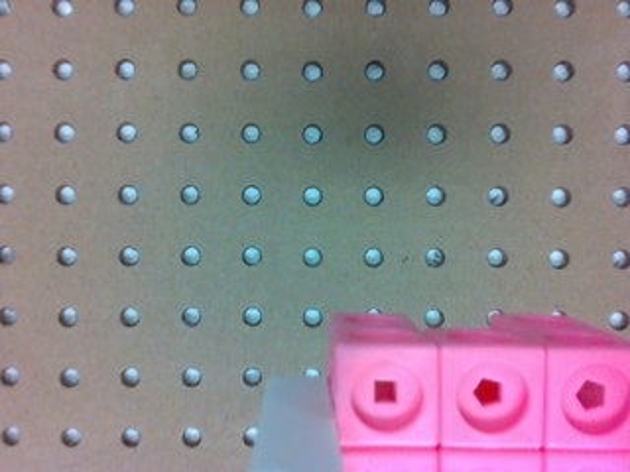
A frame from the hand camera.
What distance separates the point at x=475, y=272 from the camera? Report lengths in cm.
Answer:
24.9
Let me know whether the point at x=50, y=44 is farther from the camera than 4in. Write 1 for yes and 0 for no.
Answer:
1
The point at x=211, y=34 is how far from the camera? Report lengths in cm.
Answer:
24.4
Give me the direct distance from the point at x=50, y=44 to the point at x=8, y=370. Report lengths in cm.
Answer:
13.5
